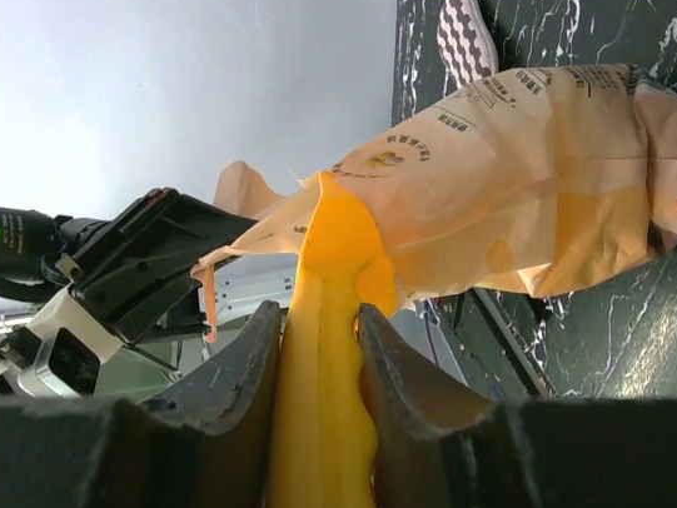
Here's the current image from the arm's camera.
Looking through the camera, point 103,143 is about 83.6 centimeters away.
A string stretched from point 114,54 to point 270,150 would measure 29.6 centimeters.
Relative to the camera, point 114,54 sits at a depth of 75.1 centimeters.
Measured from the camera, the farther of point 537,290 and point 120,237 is point 120,237.
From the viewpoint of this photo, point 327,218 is 18.4 centimeters away.
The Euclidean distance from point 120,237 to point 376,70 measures 61.9 centimeters.
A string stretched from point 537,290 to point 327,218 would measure 16.4 centimeters.
